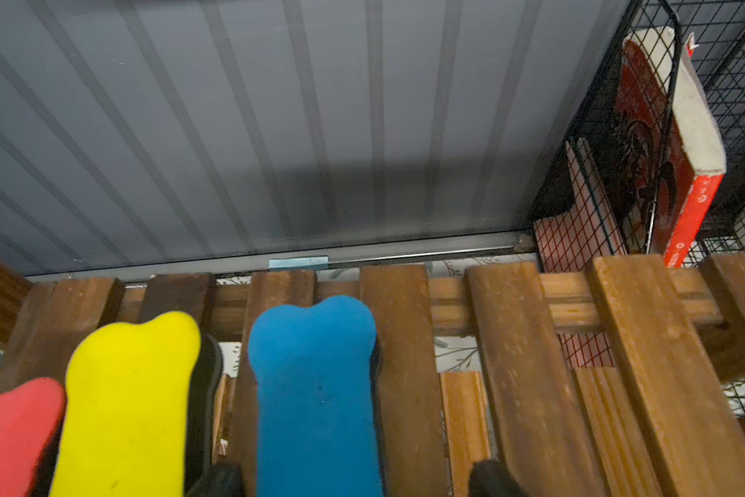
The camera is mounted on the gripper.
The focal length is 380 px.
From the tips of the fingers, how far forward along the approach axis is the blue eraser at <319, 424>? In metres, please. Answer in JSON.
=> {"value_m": 0.005}
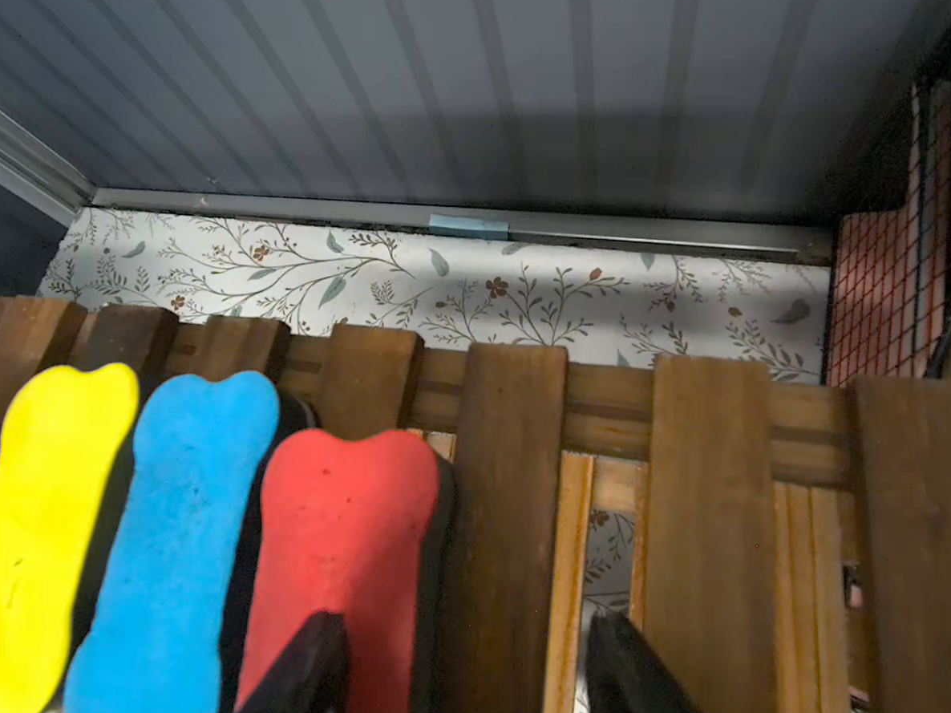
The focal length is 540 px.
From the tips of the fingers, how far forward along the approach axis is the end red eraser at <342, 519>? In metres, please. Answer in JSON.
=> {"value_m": 0.015}
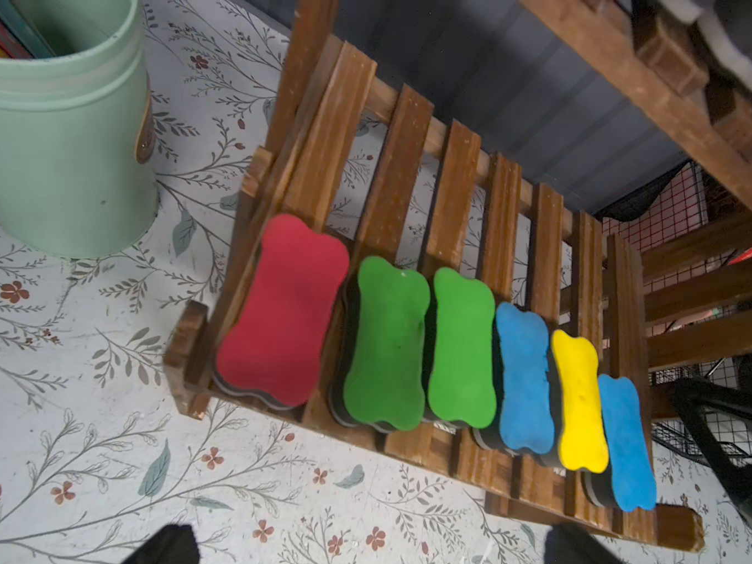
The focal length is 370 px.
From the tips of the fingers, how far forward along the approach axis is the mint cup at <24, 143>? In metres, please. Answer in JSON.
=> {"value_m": 0.128}
